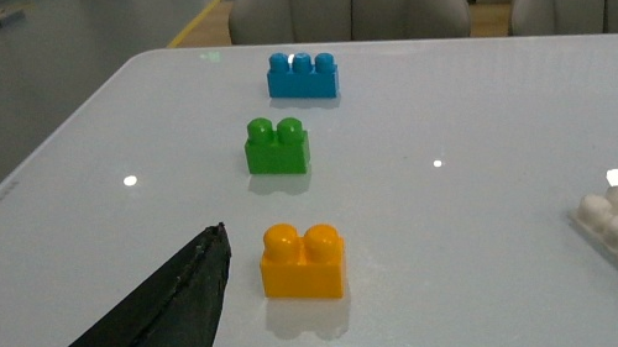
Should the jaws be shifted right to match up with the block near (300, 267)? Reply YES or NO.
NO
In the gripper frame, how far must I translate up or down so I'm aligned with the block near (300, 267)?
down by 228 millimetres
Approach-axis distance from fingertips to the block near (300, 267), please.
198 millimetres
